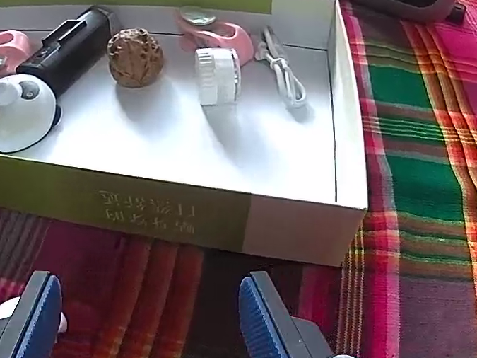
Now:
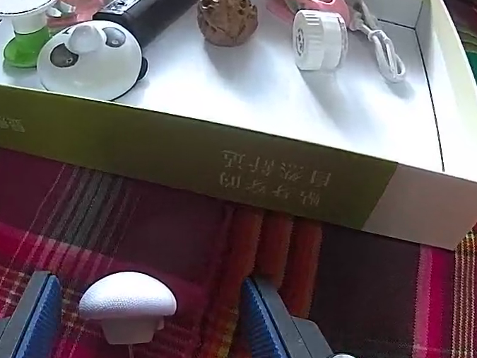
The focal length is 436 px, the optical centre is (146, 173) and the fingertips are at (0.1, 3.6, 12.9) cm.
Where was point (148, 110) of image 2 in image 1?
[43, 162]
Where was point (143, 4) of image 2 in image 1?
[59, 56]
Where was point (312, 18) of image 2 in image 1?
[206, 57]
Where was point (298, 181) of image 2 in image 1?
[169, 214]
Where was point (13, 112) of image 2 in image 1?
out of view
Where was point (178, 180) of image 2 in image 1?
[75, 216]
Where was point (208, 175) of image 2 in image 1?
[97, 211]
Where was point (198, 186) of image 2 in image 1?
[93, 221]
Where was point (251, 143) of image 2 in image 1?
[122, 185]
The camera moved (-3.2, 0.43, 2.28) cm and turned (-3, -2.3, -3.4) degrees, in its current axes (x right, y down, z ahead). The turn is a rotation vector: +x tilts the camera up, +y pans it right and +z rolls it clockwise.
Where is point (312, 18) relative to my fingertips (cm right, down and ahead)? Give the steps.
Match in image 1: (206, 57)
Lens distortion: too large to triangulate
Depth by eye ≈ 16.6 cm
Right of the camera ≈ 7.0 cm
Down from the camera ≈ -6.5 cm
Offset = (right, down, depth) − fingertips = (7.0, -6.5, 16.6) − (0.1, 3.6, 12.9) = (6.9, -10.1, 3.7) cm
Would the fingertips close on that exact spot? no
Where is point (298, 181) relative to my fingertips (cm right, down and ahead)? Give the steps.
Match in image 1: (169, 214)
Lens distortion: small
Without the rotation = (169, 214) rotated by (3, 2.3, 3.4) degrees = (185, 193)
Shift in x = 185 − 298 = -113 px
Pixels from centre = 185 − 146 = 39 px
Depth = (focal length × move right − pixels from centre × move ahead) / shift = (436 × (-3.2) − 39 × 2.28) / (-113) = (-1395.2 − 88.92) / (-113) = -1484.12 / (-113) = 13.1 cm
Right of the camera ≈ 4.8 cm
Down from the camera ≈ 0.3 cm
Offset = (right, down, depth) − fingertips = (4.8, 0.3, 13.1) − (0.1, 3.6, 12.9) = (4.7, -3.3, 0.2) cm
Would the fingertips close on that exact spot? no
